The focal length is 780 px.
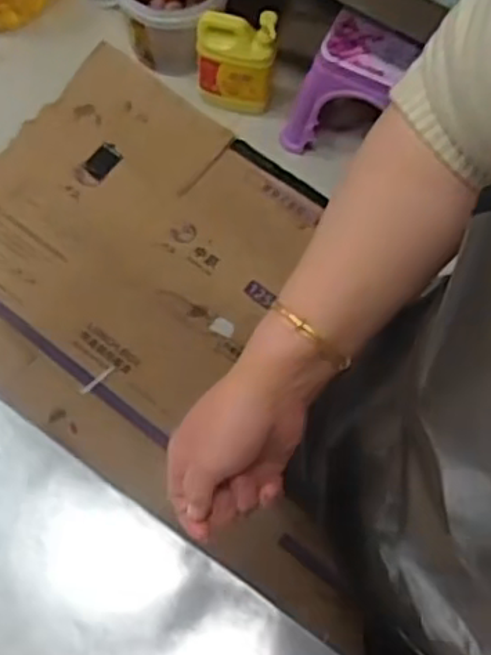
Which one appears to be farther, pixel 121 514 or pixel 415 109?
pixel 121 514

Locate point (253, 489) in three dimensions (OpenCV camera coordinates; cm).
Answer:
(0.5, 10.4, 49.5)

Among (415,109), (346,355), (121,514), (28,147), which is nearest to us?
(415,109)

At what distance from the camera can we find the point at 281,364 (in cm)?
47.1

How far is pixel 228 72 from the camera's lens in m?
1.607

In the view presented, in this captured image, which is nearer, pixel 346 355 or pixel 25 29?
pixel 346 355

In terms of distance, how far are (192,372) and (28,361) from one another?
0.310 m

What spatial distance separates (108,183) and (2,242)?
10.09 inches

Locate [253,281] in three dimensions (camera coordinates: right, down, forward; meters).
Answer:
(0.013, -0.087, 1.528)

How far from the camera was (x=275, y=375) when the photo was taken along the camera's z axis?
47.3cm

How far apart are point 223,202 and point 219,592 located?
1099mm

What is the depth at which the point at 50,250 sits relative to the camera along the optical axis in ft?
5.112

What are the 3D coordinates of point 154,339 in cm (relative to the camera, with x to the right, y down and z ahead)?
(-17.8, 2.4, 150.4)

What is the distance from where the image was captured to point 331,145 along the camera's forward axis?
1.700 meters

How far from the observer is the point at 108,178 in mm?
1644

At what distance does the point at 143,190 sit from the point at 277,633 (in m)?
1.186

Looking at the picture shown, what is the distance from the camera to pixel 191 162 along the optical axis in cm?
168.2

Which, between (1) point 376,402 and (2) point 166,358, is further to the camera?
(2) point 166,358

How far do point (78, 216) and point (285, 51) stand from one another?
0.556 meters

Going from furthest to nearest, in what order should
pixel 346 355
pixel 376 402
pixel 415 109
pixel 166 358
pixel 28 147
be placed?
pixel 28 147
pixel 166 358
pixel 376 402
pixel 346 355
pixel 415 109

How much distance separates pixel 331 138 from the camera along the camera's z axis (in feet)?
5.550

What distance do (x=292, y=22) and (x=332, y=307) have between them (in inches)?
51.15

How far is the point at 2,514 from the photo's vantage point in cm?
60.6
